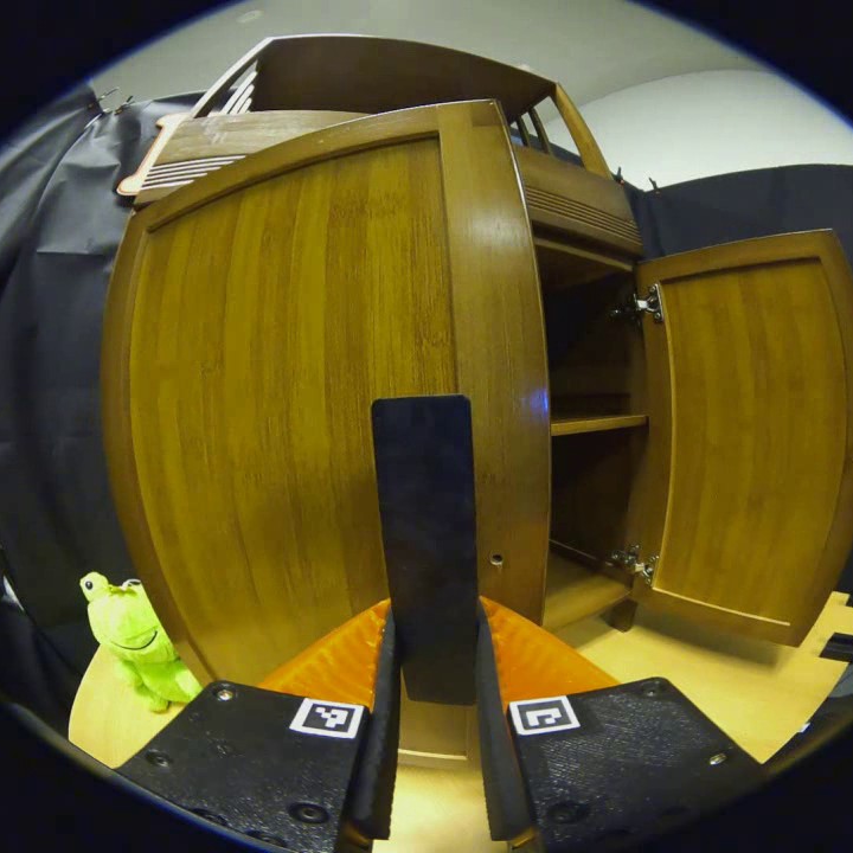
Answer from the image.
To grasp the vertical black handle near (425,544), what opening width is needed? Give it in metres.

I'd estimate 0.028m.

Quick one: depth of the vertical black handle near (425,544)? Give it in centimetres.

Its depth is about 10.9cm.

